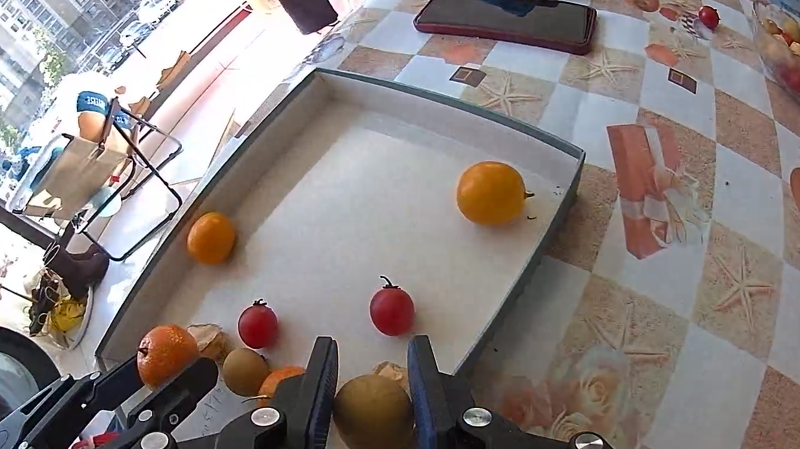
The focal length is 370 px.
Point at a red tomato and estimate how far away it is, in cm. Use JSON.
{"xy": [390, 306], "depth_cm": 17.2}
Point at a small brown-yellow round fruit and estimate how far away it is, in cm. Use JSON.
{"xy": [370, 406], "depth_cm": 10.2}
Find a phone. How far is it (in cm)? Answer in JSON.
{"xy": [552, 24], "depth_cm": 23.4}
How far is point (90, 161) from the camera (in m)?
0.883
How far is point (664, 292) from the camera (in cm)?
14.3
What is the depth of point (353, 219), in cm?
22.4
